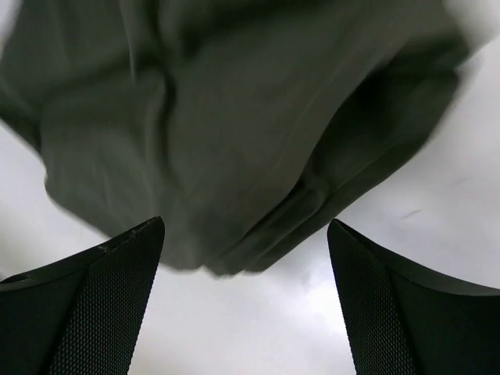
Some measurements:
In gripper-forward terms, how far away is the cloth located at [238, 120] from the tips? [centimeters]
around 7.5 cm
